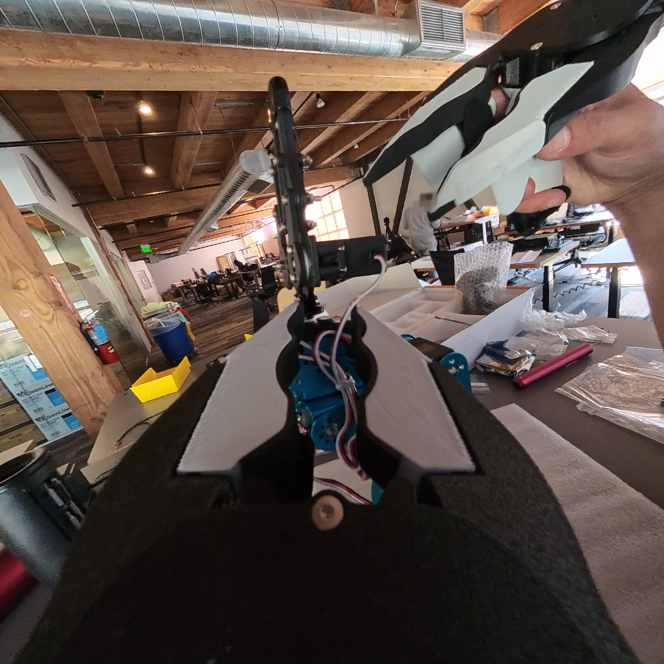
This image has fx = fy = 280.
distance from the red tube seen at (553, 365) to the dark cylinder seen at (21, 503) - 0.666m
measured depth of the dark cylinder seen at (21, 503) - 0.241m
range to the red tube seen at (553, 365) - 0.449m
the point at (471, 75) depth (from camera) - 0.184m
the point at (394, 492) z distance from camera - 0.058m
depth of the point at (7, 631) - 0.296m
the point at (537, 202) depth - 0.214m
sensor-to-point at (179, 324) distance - 4.607m
